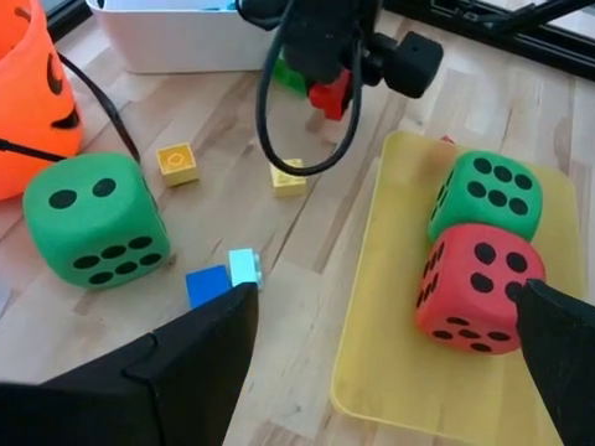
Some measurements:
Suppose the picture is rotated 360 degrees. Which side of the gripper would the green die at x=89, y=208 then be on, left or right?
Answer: Left.
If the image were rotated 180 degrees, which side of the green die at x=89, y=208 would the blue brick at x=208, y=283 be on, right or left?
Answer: Left.
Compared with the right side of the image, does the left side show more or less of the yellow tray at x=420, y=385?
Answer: Less.
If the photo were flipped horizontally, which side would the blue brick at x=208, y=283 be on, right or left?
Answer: Right.
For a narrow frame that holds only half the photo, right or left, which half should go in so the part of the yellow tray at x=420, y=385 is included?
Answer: Right.
